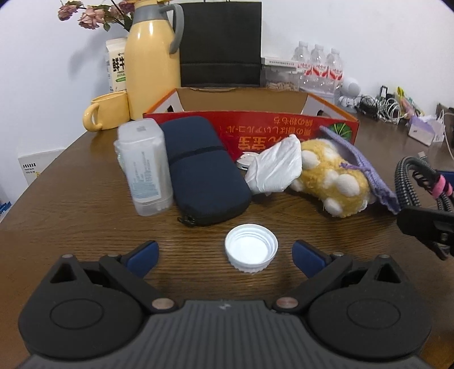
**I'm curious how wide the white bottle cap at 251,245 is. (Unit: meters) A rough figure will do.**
0.04 m.

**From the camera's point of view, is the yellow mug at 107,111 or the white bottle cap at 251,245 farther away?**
The yellow mug.

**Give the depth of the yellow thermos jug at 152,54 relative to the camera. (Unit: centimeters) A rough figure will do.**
38 cm.

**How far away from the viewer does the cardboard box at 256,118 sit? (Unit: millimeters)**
273 mm.

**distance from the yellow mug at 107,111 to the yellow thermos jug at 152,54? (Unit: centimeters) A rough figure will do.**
17 cm.

